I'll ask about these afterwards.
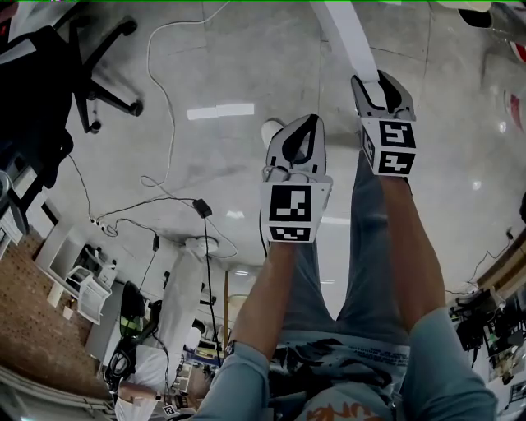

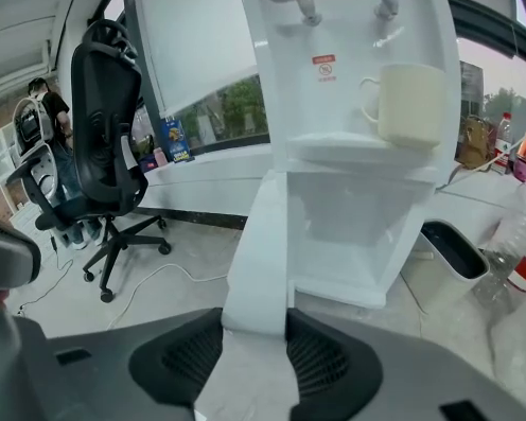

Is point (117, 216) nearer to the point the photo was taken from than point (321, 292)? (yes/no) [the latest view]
no
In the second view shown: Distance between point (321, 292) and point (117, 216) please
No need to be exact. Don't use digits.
ninety-five centimetres
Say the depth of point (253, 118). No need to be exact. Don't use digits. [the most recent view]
ninety-one centimetres
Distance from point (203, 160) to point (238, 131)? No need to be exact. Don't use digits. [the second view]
thirty-six centimetres
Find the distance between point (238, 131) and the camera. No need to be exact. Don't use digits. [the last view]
one hundred centimetres
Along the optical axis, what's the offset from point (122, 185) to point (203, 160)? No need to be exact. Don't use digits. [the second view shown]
twenty-two centimetres
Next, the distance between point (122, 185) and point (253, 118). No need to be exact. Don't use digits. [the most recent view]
seventy-nine centimetres
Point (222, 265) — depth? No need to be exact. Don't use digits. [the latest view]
sixty-seven centimetres
